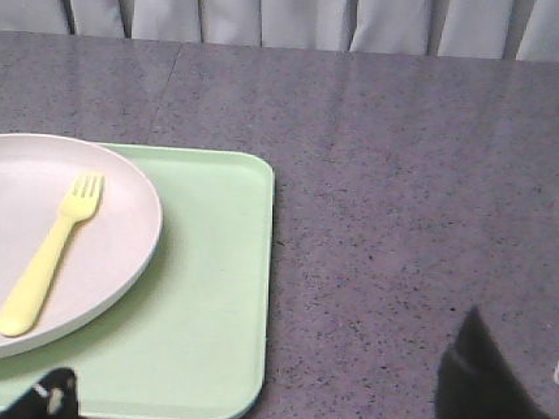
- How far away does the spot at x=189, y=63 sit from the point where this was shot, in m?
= 0.679
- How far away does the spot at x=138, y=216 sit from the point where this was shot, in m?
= 0.461
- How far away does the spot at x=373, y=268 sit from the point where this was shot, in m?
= 0.438
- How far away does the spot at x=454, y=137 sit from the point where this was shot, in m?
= 0.587
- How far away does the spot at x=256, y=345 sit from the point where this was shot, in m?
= 0.371
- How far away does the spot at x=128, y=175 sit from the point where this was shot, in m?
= 0.481
